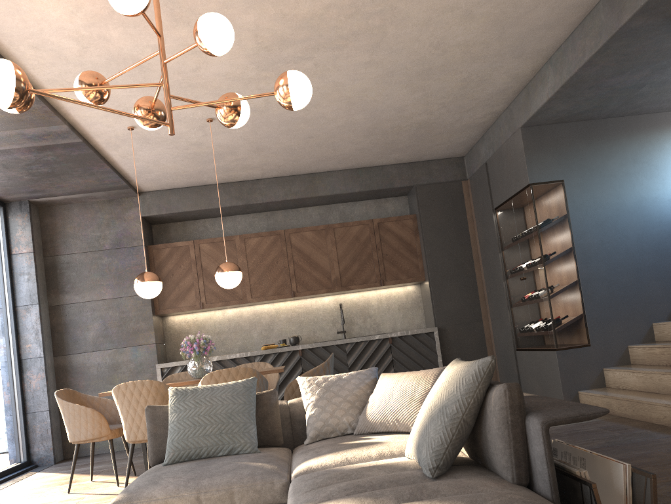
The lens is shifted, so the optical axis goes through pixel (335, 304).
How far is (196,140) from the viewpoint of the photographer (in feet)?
18.6

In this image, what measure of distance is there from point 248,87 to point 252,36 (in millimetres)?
756

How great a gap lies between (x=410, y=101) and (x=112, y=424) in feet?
13.0

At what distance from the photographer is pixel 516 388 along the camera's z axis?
6.59ft

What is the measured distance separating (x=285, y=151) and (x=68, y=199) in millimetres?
2673

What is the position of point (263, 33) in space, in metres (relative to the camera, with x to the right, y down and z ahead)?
(-0.49, -1.84, 3.94)

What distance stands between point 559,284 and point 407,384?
9.76ft

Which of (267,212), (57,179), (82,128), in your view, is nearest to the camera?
(82,128)

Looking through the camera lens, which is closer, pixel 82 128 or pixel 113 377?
pixel 82 128

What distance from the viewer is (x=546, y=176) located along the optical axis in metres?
5.62

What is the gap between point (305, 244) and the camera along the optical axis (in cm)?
729

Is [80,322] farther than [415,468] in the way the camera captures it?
Yes

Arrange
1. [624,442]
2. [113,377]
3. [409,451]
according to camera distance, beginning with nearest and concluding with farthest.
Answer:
[409,451] < [624,442] < [113,377]

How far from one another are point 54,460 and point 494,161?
5.91 m

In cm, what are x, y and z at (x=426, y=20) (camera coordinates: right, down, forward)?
(63, -199, 404)

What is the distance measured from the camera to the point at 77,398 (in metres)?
5.08

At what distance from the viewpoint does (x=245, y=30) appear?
3.87 metres

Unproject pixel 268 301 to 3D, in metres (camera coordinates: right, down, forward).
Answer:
(-0.85, -0.05, 7.29)

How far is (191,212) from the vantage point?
7.15 meters

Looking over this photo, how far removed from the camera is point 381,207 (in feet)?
25.4

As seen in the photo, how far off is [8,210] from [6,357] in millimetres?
1693

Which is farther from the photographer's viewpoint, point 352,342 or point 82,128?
point 352,342

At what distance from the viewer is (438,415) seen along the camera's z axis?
2.19m
